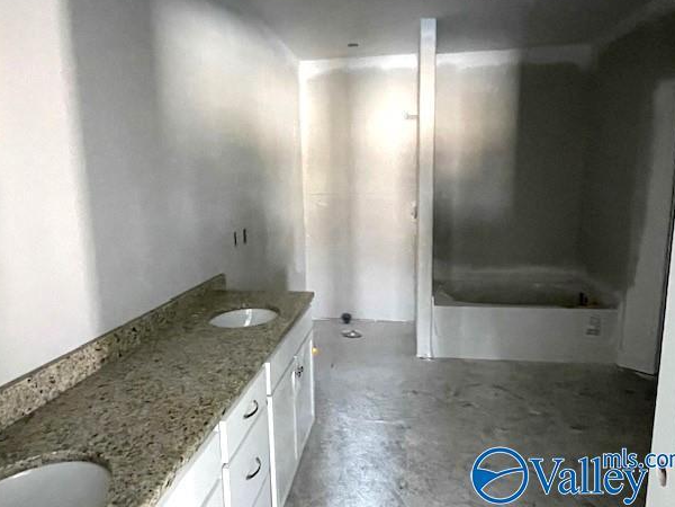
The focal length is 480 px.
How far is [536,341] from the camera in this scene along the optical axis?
380 cm

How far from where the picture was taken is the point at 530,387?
11.0ft

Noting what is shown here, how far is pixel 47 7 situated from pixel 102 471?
132 cm

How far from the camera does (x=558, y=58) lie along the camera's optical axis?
13.9 feet

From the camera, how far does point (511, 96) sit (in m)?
4.38

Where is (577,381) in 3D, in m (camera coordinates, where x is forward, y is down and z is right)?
(3.44, 0.91, 1.71)

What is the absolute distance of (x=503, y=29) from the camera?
12.0 feet

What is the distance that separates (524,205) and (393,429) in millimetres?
2684

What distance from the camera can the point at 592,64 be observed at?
13.7ft

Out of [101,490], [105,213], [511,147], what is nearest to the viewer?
[101,490]

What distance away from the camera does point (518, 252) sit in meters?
4.61

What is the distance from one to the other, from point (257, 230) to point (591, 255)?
297 centimetres

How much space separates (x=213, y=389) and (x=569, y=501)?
1.79m

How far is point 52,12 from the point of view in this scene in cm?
143

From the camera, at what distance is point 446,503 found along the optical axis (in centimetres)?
221

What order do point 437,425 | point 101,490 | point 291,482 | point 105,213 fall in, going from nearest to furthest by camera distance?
point 101,490 < point 105,213 < point 291,482 < point 437,425

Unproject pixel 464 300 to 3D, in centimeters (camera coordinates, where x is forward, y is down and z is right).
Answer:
(453, 44, 119)

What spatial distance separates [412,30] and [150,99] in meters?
2.38

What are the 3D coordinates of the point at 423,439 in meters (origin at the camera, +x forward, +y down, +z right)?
(2.70, 1.05, 0.48)

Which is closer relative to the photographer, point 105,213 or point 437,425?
point 105,213

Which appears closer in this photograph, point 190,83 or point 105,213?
point 105,213

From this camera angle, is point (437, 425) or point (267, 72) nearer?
point (437, 425)

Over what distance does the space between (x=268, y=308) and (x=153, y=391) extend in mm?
977
